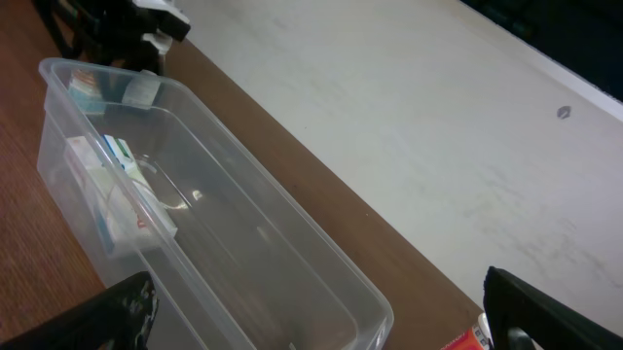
> Do I correct left or right to get aligned with the container @ column 263, row 287? Reply in plain English.
I'm going with left.
> Does the TCP fall short of the container @ column 263, row 287 after 29 centimeters along its heading?
No
